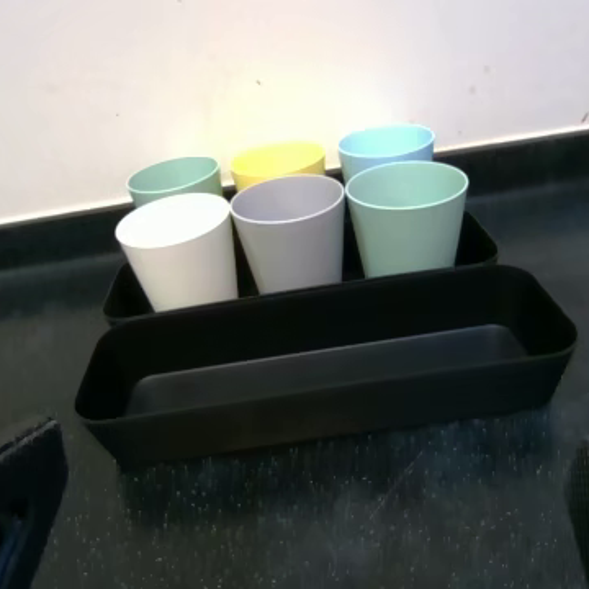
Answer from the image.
1. What is the length of the black tray @ column 265, row 401 at its widest or tallest, whichever is longer? No need to be exact.
0.31 metres
2. What distance separates the black tray @ column 265, row 401 from the camera? No need to be exact.
0.31 metres
